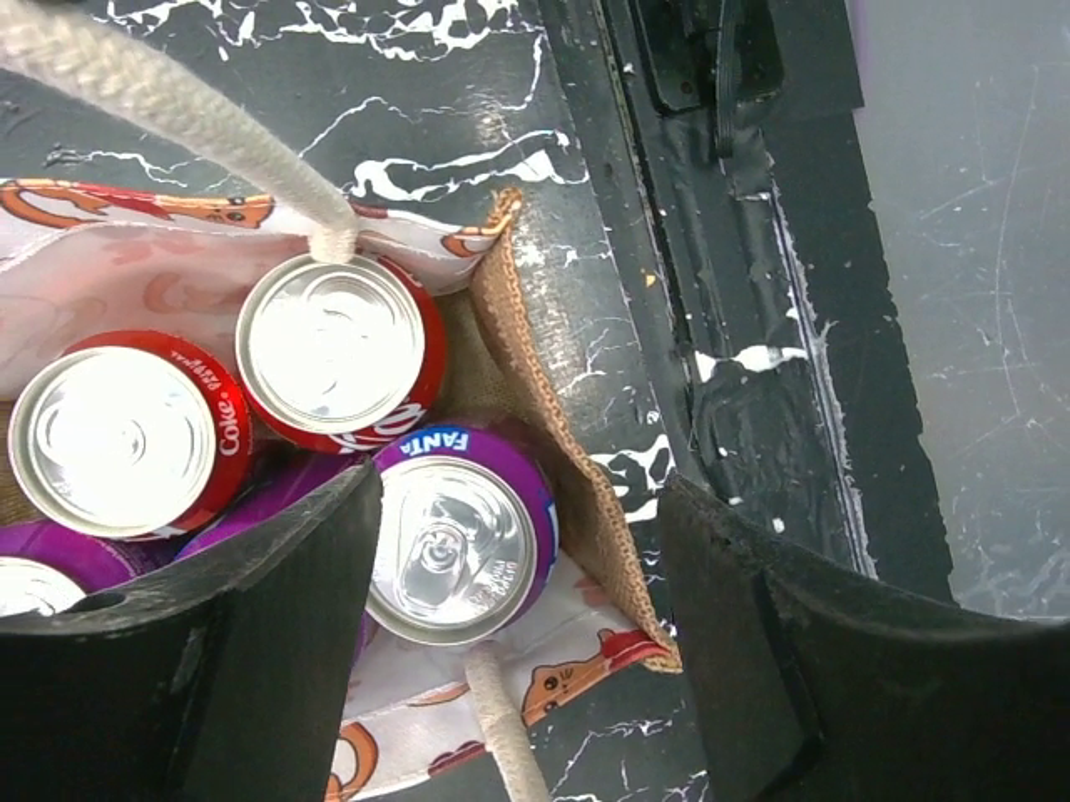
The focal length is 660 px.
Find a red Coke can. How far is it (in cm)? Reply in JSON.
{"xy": [340, 341], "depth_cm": 19.2}
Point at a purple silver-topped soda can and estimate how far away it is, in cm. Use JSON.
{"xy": [470, 538], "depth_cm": 18.3}
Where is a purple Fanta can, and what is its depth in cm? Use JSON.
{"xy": [54, 567], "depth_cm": 18.4}
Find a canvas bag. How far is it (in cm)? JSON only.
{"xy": [173, 266], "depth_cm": 20.3}
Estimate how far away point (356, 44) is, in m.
0.301
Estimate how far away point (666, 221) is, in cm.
33.2
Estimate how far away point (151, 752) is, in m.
0.062
